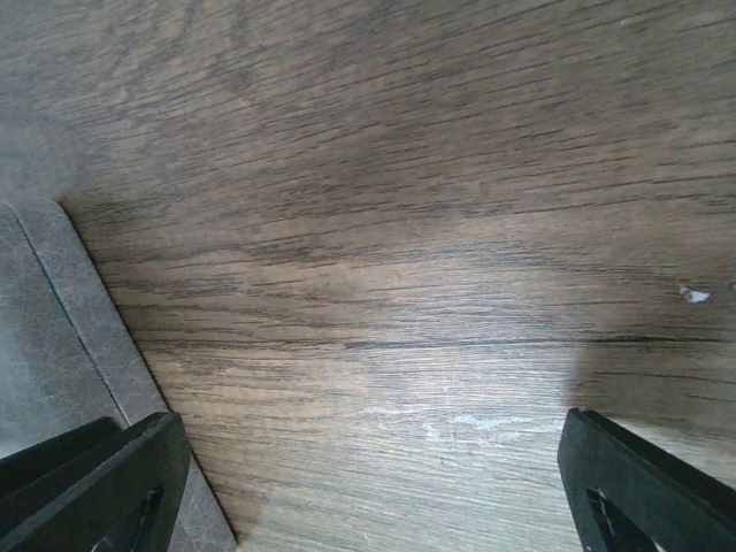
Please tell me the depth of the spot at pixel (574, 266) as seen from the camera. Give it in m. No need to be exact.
About 0.09 m
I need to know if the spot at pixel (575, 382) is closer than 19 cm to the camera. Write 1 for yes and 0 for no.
1
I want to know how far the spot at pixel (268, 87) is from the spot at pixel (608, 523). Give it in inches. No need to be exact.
About 5 in
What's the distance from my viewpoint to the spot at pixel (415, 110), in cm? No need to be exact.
About 10 cm
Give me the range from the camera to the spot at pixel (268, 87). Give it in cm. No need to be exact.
About 11 cm
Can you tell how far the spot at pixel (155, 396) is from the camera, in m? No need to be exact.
About 0.17 m
